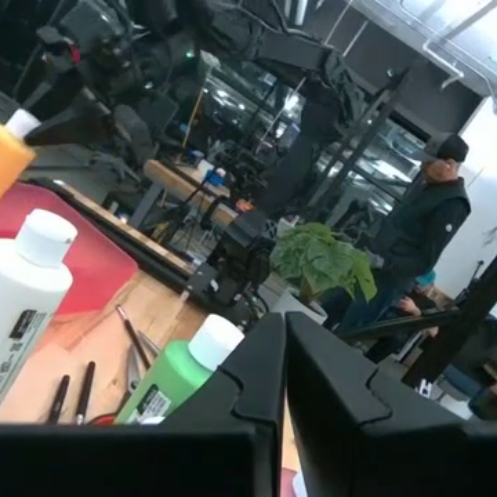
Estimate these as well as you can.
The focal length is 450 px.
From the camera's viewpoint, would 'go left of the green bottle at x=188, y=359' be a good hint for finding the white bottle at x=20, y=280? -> Yes.
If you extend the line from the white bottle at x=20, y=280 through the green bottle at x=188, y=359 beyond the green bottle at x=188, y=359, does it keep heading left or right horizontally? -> Right.
